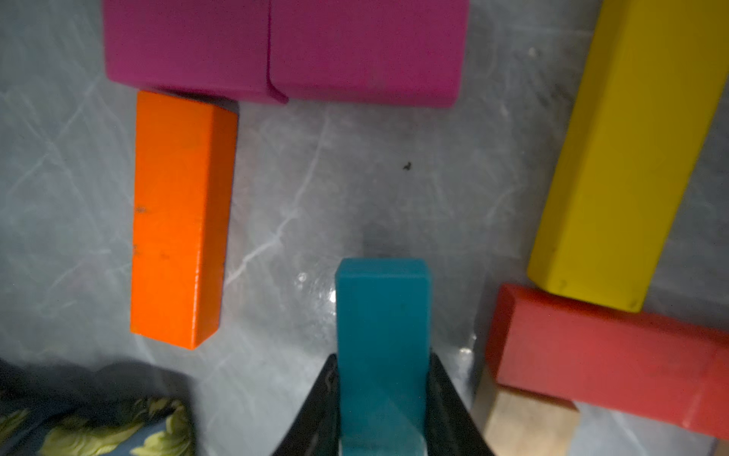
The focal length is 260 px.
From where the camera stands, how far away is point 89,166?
110 mm

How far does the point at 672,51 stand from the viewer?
0.225 feet

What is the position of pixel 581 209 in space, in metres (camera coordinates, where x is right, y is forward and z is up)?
(0.063, 0.077, 0.004)

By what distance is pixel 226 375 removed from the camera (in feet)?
0.39

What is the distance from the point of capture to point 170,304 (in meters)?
0.10

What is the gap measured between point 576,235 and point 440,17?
0.241 feet

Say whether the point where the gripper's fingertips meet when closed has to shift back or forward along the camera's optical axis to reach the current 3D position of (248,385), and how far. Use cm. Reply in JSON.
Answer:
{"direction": "forward", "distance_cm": 2.2}

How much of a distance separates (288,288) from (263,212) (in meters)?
0.03

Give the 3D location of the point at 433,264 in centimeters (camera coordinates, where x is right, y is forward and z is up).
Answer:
(2.3, 9.9, -1.5)

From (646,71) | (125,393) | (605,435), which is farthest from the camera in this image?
(125,393)

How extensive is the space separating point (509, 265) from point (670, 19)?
0.251ft

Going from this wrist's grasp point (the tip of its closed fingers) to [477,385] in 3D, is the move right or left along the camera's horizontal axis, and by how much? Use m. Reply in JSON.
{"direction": "right", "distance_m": 0.042}

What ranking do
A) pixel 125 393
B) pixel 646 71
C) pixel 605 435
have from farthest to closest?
pixel 125 393 > pixel 605 435 > pixel 646 71

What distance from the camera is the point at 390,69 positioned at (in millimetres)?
78

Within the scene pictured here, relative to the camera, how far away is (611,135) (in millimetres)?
73

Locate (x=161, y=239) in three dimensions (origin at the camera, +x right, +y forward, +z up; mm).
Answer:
(-79, 95, -6)

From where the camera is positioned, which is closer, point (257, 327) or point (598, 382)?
point (598, 382)

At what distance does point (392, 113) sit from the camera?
0.09 m

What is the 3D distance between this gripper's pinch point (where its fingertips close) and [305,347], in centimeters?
3.4

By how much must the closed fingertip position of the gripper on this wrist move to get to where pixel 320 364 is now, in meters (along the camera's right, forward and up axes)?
(-0.023, 0.016, -0.007)

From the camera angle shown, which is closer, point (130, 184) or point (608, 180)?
point (608, 180)

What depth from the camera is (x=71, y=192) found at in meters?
0.11

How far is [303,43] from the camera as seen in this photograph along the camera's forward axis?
3.13 inches

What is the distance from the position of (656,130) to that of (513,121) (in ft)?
0.12

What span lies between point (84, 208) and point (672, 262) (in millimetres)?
236

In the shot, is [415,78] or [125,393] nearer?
[415,78]

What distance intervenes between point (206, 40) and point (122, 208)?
0.261 ft
